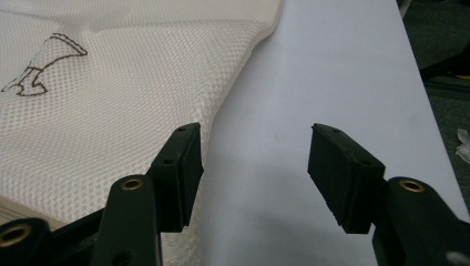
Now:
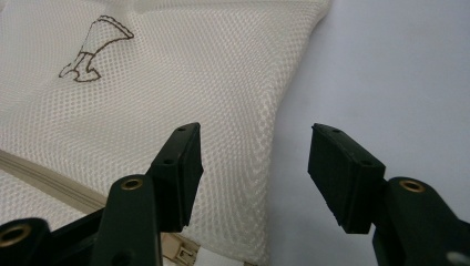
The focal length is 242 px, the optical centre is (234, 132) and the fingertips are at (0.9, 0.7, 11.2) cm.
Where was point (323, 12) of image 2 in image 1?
[267, 31]
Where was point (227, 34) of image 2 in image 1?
[175, 49]
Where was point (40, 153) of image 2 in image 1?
out of view
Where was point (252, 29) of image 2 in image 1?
[196, 43]
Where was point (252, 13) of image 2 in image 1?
[197, 30]
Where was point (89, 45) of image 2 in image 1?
[37, 61]
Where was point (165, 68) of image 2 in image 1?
[116, 82]
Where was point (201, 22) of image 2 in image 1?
[151, 39]
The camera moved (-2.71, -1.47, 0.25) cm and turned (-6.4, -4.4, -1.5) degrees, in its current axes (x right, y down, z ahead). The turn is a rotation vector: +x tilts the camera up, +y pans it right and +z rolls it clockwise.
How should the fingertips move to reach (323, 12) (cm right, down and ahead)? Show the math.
Match in image 1: (267, 31)
Lens distortion: small
Without the rotation = (267, 31) rotated by (6.4, 4.4, 1.5) degrees = (292, -3)
Shift in x = 292 − 323 = -31 px
Pixels from centre = 292 − 234 = 58 px
Depth = (focal length × move right − pixels from centre × move ahead) ÷ shift = (242 × (-2.71) − 58 × 0.25) ÷ (-31) = (-655.82 − 14.5) ÷ (-31) = -670.32 ÷ (-31) = 21.6 cm
Right of the camera = (x − centre x) × depth ÷ focal length = (323 − 234) × 21.6 ÷ 242 = 7.9 cm
Down from the camera = (y − centre y) × depth ÷ focal length = (12 − 132) × 21.6 ÷ 242 = -10.7 cm
From the fingertips = (right, down, depth) − fingertips = (7.9, -10.7, 21.6) − (0.9, 0.7, 11.2) = (7.0, -11.4, 10.4) cm
Between the fingers? no
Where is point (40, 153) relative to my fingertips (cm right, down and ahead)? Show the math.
Match in image 1: out of view, so can't triangulate
Estimated depth ≈ 17.6 cm
Right of the camera ≈ -14.3 cm
Down from the camera ≈ 1.5 cm
From the fingertips = (right, down, depth) − fingertips = (-14.3, 1.5, 17.6) − (0.9, 0.7, 11.2) = (-15.2, 0.8, 6.4) cm
Between the fingers? no
